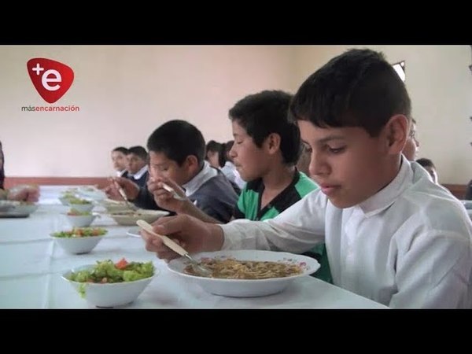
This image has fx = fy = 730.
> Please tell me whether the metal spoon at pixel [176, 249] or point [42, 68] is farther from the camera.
point [42, 68]
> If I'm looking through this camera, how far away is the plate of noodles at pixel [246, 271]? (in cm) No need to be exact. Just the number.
113
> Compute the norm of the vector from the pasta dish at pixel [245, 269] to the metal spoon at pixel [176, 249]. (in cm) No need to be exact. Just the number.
11
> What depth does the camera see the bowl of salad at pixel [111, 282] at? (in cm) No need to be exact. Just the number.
104
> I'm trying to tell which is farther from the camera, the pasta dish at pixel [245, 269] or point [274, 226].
point [274, 226]
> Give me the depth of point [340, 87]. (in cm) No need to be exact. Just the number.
116
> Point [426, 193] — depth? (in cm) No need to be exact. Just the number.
115
